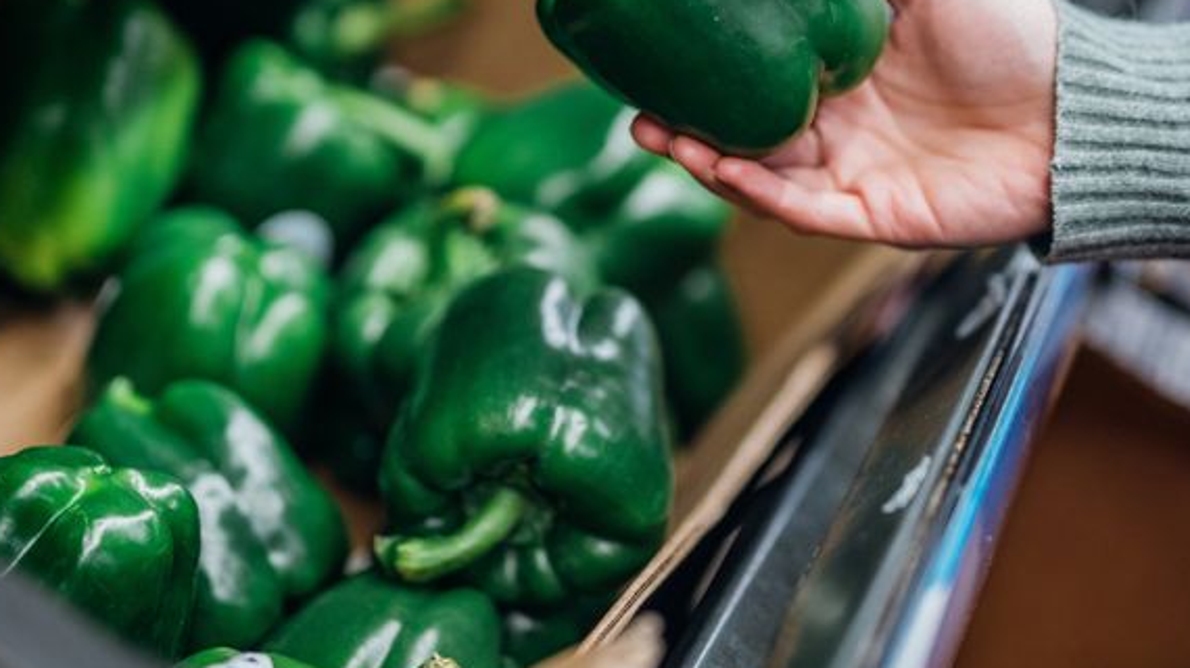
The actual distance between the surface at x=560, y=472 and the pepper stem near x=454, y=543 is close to 3 cm.
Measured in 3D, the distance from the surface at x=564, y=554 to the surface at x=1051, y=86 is 19 cm.
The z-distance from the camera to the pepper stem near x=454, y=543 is 58 cm.
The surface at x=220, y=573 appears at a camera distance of 57 cm.
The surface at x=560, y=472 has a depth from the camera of 58 cm.
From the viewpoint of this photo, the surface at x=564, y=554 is 59 cm away.
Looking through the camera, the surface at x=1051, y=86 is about 61 cm away.
